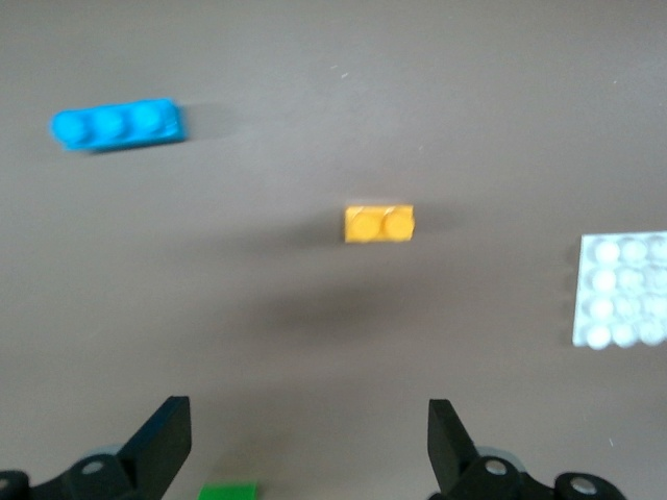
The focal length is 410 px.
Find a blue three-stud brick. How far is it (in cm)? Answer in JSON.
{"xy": [151, 122], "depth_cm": 33.2}
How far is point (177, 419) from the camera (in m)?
0.138
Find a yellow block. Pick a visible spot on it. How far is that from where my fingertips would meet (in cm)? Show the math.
Where the fingertips would meet: pixel (311, 407), depth ≈ 16.4 cm
Yellow block: pixel (380, 223), depth ≈ 37.3 cm
Ahead = object depth − fingertip depth = 37.3 − 16.4 = 20.9 cm
Right of the fingertips ≈ 5.1 cm
Down from the fingertips ≈ -9.1 cm
Straight-line distance = √(ahead² + right² + down²) = √(20.9² + 5.1² + (-9.1)²) = 23.4 cm
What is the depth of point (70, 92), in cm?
37.0
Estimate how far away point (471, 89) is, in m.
0.397
